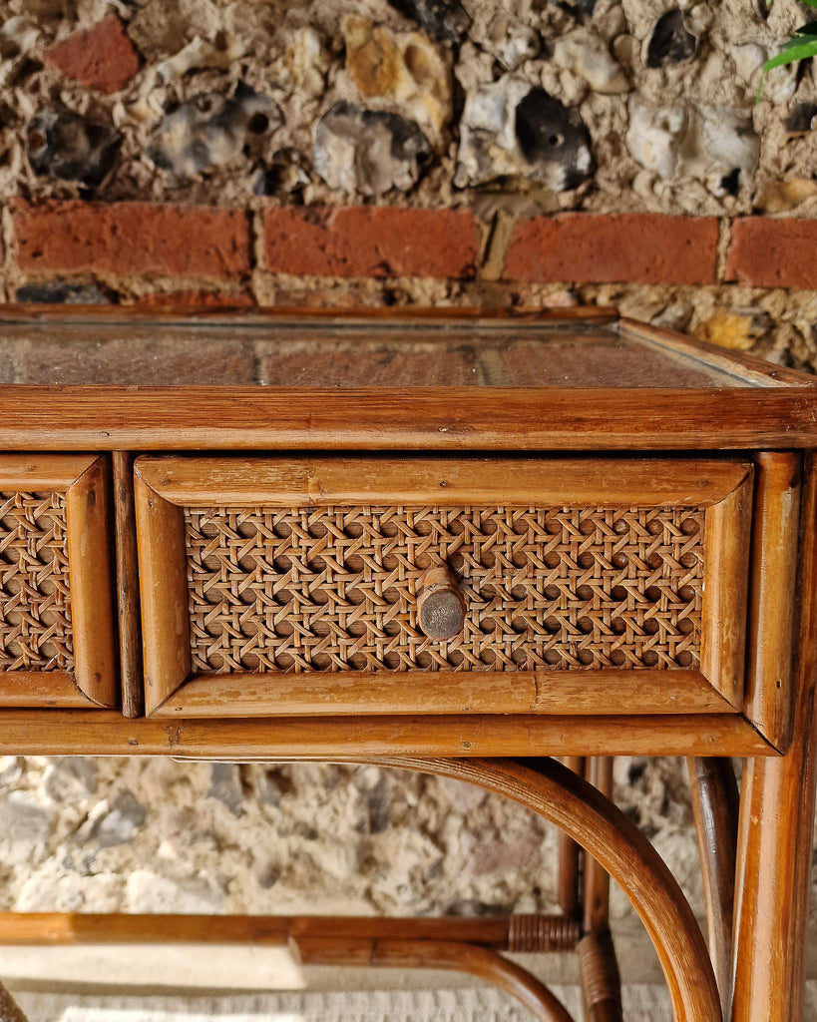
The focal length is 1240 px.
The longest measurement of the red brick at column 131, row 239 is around 213 millimeters.
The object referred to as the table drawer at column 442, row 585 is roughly 351 millimeters long.
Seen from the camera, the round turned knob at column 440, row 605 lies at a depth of 710 millimeters.
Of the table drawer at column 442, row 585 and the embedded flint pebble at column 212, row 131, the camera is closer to the table drawer.
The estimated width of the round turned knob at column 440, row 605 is 28 millimeters.
